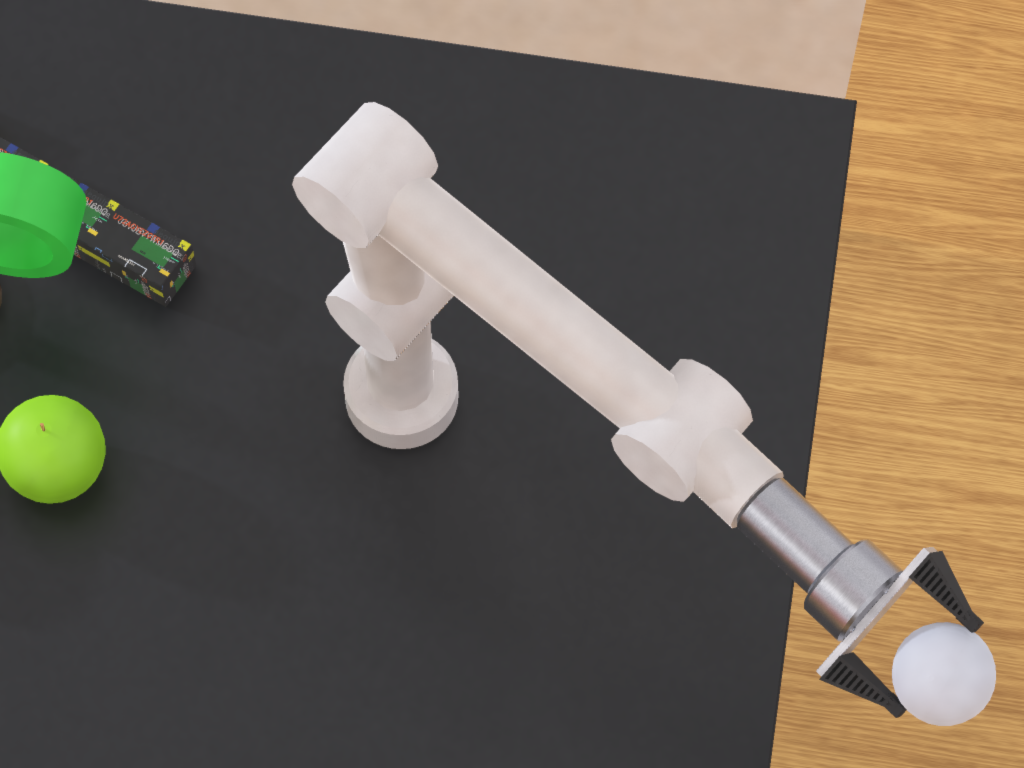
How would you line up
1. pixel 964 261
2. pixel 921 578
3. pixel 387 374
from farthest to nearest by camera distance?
pixel 964 261 → pixel 387 374 → pixel 921 578

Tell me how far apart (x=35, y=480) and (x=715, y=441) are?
20.52 inches

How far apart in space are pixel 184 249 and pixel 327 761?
41.0cm

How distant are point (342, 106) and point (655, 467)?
1.713 ft

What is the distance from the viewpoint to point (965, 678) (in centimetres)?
187.8

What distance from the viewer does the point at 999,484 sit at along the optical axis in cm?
308.5

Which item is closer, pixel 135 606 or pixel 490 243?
pixel 490 243

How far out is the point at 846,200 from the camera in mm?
3219

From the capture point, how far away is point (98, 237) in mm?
2252

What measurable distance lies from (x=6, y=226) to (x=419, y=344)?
33.1 centimetres

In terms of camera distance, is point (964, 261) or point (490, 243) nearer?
point (490, 243)

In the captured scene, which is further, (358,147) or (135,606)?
(135,606)

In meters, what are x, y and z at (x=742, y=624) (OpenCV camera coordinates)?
(0.169, 0.176, 2.167)

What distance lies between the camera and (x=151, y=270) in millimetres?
2241

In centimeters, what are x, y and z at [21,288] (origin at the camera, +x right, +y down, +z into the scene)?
(-37.7, -7.3, 227.6)

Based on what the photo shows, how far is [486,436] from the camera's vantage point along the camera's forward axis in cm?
222.7

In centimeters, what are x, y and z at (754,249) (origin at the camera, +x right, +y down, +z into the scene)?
(18.7, -10.4, 229.1)

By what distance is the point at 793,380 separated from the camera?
224.6 centimetres

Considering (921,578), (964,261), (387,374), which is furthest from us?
(964,261)

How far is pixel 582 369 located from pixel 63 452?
0.43 meters

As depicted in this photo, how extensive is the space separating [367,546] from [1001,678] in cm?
102.4

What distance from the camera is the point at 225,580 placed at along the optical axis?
218.0cm

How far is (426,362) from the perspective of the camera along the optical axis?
2146 millimetres
